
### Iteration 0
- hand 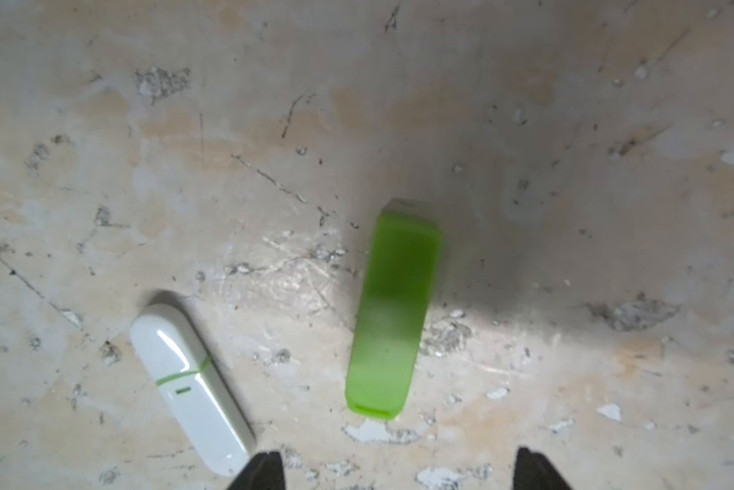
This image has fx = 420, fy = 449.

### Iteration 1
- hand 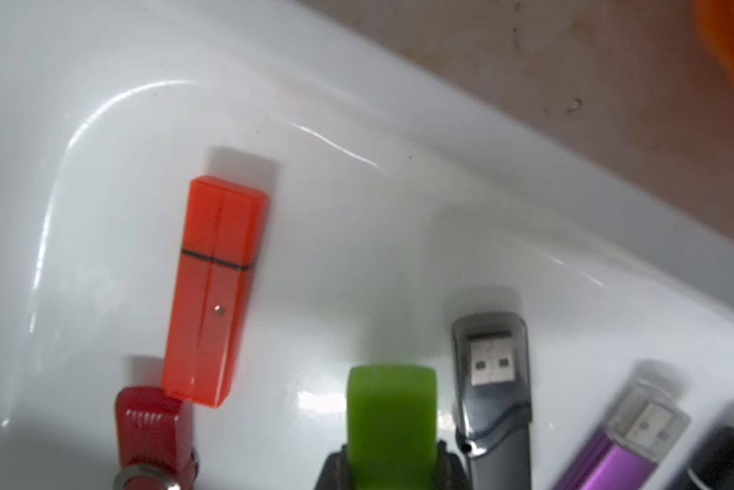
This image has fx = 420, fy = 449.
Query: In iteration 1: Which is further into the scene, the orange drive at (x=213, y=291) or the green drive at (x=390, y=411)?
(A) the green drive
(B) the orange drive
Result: B
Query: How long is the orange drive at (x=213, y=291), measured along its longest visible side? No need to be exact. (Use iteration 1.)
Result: 2in
